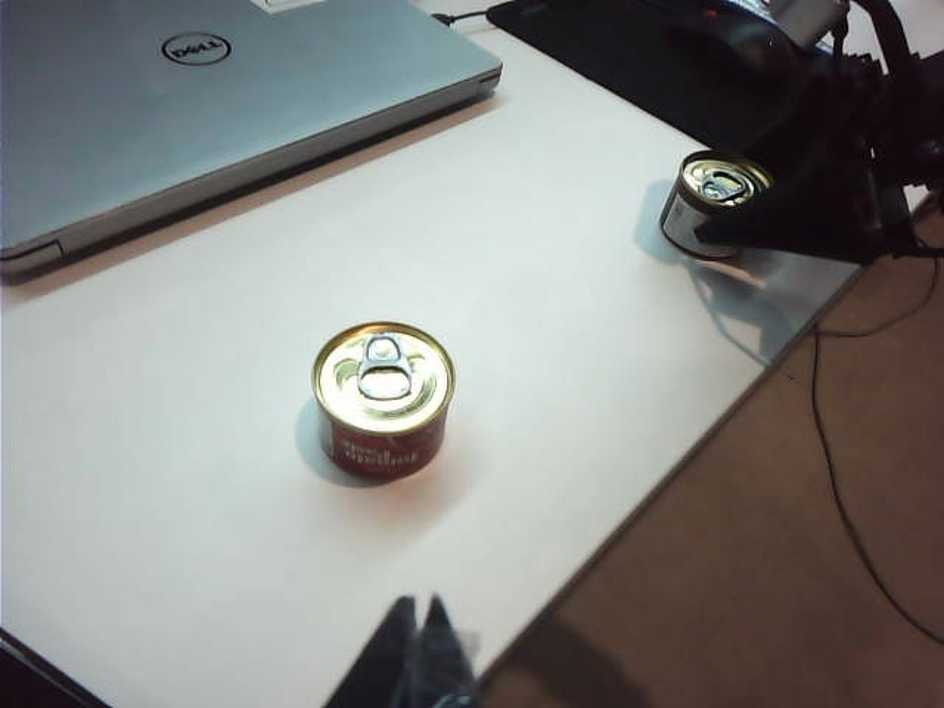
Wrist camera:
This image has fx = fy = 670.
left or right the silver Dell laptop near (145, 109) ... Left.
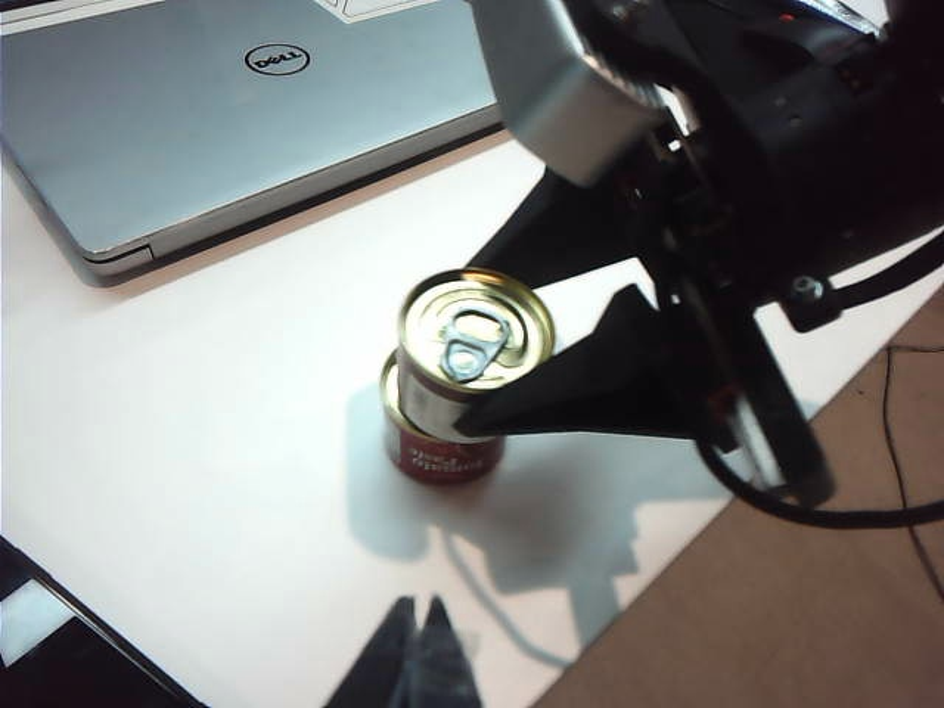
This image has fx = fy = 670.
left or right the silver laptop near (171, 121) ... Left.
